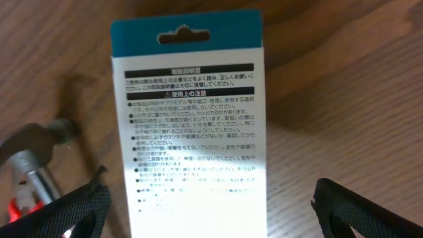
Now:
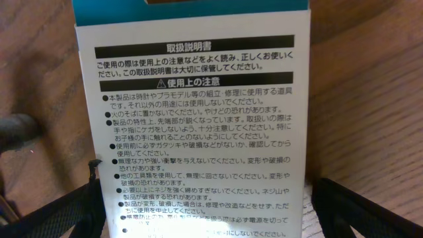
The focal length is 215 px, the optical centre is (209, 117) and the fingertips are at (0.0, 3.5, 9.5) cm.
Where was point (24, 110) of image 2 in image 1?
[65, 115]
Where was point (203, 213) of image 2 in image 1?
[196, 187]
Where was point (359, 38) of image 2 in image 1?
[304, 64]
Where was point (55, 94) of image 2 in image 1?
[89, 104]
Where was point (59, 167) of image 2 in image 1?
[88, 159]
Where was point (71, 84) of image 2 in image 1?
[101, 97]
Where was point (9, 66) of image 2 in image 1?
[57, 84]
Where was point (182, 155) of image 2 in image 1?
[181, 143]
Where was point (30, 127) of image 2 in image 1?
[70, 128]
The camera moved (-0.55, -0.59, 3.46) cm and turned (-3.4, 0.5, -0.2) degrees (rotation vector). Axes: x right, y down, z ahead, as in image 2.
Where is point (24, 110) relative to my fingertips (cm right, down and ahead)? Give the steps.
Match in image 1: (65, 115)
Lens distortion: small
Corrected for the turn = (65, 115) rotated by (3.4, -0.5, 0.2) degrees = (62, 102)
Shift in x = 62 - 24 = 38 px
Pixels from centre = 62 - 209 = -147 px
Depth = (focal length * move right - pixels from centre * move ahead) / shift = (215 * (-0.55) - (-147) * 3.46) / 38 = (-118.25 - (-508.62)) / 38 = 390.37 / 38 = 10.3 cm
Right of the camera: about -9.0 cm
Down from the camera: about -0.4 cm
From the fingertips = (right, down, depth) - fingertips = (-9.0, -0.4, 10.3) - (0.0, 3.5, 9.5) = (-9.0, -3.9, 0.8) cm
Is that point where the fingertips would close? no
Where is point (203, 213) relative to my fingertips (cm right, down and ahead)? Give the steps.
Match in image 1: (196, 187)
Lens distortion: small
Corrected for the turn = (196, 187) rotated by (3.4, -0.5, 0.2) degrees = (194, 173)
Shift in y = 173 - 213 = -40 px
Pixels from centre = 173 - 117 = 56 px
Depth = (focal length * move down - pixels from centre * move ahead) / shift = (215 * (-0.59) - 56 * 3.46) / (-40) = (-126.85 - 193.76) / (-40) = -320.61 / (-40) = 8.0 cm
Right of the camera = (x - centre x) * depth / focal length = (203 - 209) * 8.0 / 215 = -0.2 cm
Down from the camera = (y - centre y) * depth / focal length = (213 - 117) * 8.0 / 215 = 3.6 cm
From the fingertips = (right, down, depth) - fingertips = (-0.2, 3.6, 8.0) - (0.0, 3.5, 9.5) = (-0.2, 0.1, -1.5) cm
Is that point where the fingertips would close? yes
